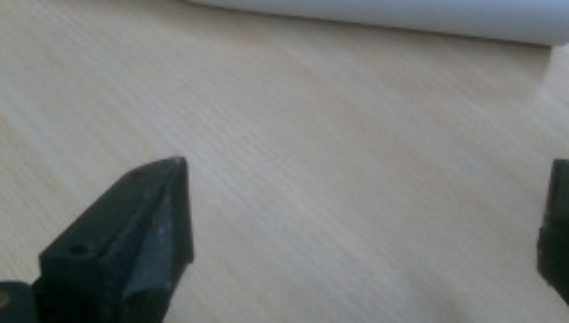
What's the spatial distance between the surface at (158, 226) and the surface at (540, 98)? A rough figure will do.
Answer:
5 inches
The surface at (256, 290) — depth? A rough figure will do.
Answer:
5 inches
The surface at (567, 224) and the surface at (112, 76): how much farther off is the second one? A rough figure will do.
Answer:
3 inches
Compute the depth of the surface at (540, 98) in camera coordinates. A rough figure will do.
Answer:
6 inches
Determine whether the surface at (301, 171) is positioned at a distance of less than 2.9 inches from the camera. (Y/N)
Answer:
N
what depth is the surface at (110, 128) at
A rough figure will do.
Answer:
6 inches
For this image, determine the depth of the surface at (158, 226). A rough figure will do.
Answer:
3 inches
What is the direct line distance between the surface at (301, 171) and the surface at (112, 76)? A rough figure will do.
Answer:
3 inches
